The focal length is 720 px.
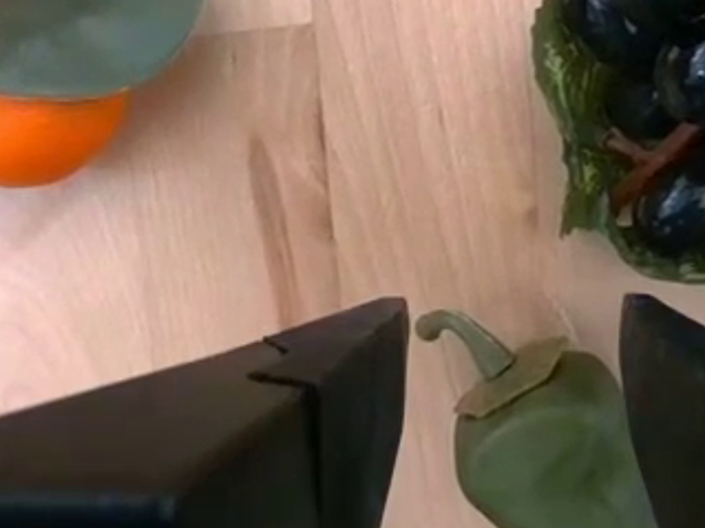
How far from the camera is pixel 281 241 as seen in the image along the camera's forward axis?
16.9 cm

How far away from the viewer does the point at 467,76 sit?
0.503ft

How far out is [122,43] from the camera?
133 millimetres

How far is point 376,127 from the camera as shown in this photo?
0.524ft

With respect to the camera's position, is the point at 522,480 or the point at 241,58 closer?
the point at 522,480

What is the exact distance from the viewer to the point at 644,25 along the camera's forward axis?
109 millimetres

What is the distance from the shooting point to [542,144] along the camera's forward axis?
15.2cm

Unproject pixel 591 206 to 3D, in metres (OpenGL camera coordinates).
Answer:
(0.048, 0.011, -0.137)

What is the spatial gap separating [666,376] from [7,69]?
12.1 cm

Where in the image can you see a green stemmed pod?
[562,476]

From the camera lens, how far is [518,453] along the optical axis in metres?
0.135

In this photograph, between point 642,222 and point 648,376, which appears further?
point 642,222

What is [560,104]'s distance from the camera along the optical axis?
127 millimetres

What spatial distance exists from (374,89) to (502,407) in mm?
74

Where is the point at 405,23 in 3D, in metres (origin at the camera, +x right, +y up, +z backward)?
(0.012, 0.053, -0.155)

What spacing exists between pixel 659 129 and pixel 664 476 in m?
0.067

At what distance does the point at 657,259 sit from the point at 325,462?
0.282ft
